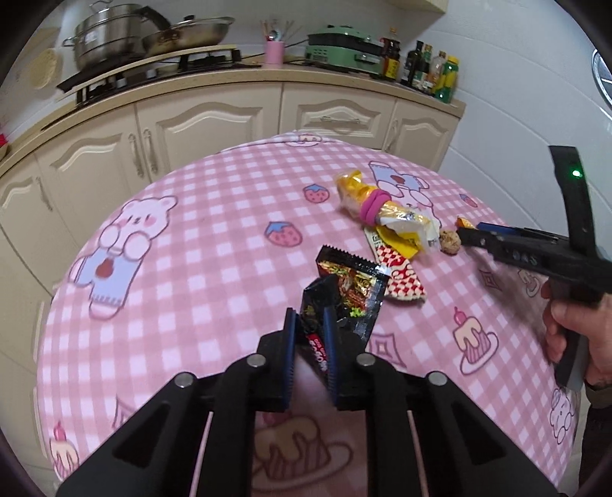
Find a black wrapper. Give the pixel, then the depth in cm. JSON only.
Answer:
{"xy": [344, 294], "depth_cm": 13.2}

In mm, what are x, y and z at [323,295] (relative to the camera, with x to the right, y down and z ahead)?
(8, 21, 124)

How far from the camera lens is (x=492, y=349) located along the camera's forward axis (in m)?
0.13

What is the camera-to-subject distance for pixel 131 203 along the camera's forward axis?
0.19 meters

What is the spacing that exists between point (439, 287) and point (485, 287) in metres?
0.06

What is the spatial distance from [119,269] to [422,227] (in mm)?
238

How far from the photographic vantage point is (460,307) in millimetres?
158

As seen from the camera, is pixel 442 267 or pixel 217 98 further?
pixel 217 98

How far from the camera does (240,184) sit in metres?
0.23

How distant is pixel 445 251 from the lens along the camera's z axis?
19.8cm

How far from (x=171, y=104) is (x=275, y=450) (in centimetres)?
69.0

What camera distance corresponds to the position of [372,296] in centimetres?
13.3

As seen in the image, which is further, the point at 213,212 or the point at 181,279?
the point at 213,212

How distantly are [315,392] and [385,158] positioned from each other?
12.51 inches

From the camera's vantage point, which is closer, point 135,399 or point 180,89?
point 135,399

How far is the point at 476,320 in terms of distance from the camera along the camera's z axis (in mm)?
150

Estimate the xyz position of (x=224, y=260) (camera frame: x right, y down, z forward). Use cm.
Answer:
(-6.0, 0.3, 16.1)

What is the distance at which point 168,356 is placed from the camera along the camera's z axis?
10.9 centimetres
